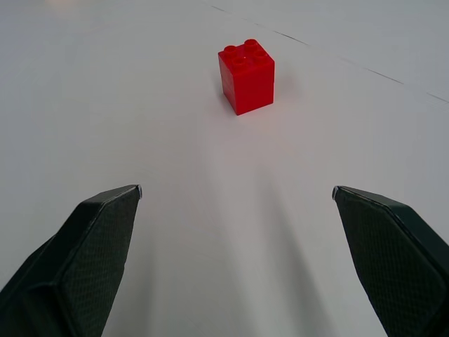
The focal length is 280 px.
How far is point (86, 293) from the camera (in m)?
0.063
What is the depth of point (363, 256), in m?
0.082
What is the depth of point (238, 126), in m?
0.214
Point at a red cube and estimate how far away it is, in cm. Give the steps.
Pixel: (247, 67)
Edge pixels: (239, 46), (258, 107)
Span in the image = √((258 - 239)² + (107 - 46)²) = 64 px
True span ≈ 4.8 cm
Depth = focal length · true span / span in the image = 280 · 4.8 / 64 = 21.0 cm
